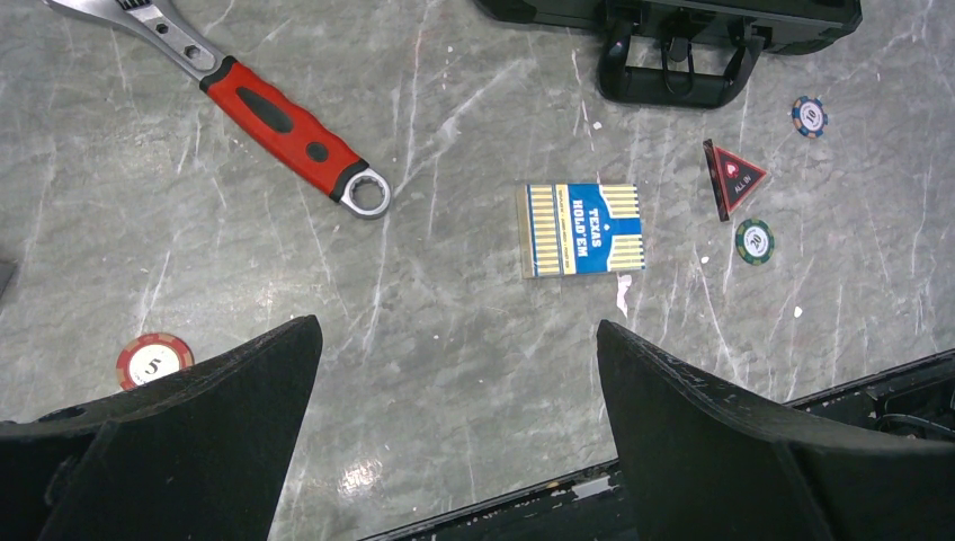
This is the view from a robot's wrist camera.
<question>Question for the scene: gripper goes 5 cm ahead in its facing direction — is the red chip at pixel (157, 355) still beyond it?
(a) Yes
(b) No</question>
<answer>(a) Yes</answer>
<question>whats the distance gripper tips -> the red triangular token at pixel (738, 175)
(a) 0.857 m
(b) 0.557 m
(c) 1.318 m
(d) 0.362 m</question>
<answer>(d) 0.362 m</answer>
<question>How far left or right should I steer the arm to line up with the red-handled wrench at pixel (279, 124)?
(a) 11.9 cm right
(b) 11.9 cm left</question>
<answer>(b) 11.9 cm left</answer>
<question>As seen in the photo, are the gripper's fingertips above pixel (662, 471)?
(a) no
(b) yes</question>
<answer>(b) yes</answer>
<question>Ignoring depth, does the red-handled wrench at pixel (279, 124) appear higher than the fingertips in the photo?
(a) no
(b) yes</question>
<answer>(b) yes</answer>
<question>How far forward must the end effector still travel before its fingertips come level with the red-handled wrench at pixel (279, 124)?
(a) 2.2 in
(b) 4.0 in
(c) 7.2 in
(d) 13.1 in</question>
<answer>(c) 7.2 in</answer>
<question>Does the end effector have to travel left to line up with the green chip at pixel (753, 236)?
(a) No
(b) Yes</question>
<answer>(a) No</answer>
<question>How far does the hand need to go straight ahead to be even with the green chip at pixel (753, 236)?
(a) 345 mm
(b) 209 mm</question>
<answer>(b) 209 mm</answer>
